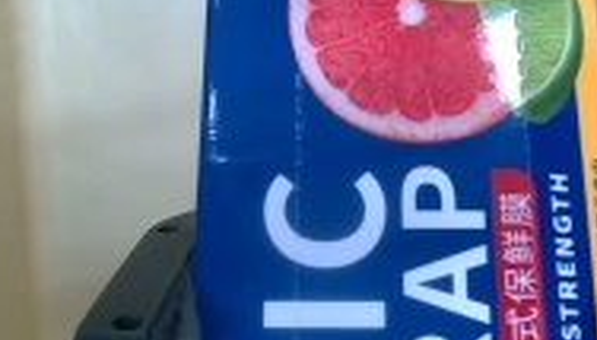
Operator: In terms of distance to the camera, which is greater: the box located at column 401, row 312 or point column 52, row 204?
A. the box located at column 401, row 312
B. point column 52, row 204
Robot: B
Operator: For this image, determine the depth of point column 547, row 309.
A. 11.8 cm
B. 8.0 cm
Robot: B
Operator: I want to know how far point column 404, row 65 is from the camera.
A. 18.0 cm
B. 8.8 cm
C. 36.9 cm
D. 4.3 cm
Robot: B
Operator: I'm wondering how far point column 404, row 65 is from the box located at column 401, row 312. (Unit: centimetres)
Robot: 3.1 cm
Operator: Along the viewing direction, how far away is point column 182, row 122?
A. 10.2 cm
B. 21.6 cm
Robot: B
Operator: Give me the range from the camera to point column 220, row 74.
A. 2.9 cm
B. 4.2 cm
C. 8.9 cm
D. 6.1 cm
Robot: C
